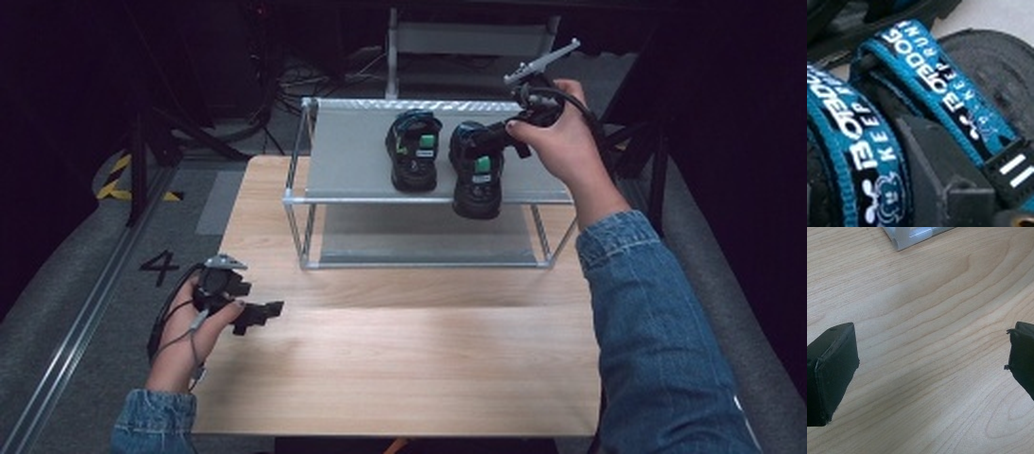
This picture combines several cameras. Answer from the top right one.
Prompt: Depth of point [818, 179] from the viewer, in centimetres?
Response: 8.1 cm

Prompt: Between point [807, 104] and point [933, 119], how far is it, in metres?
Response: 0.034 m

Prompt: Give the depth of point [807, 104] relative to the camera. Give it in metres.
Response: 0.084 m

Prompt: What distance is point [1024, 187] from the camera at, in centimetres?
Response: 10.6 cm

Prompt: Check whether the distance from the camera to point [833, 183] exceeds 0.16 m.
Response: no

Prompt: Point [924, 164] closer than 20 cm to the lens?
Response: yes

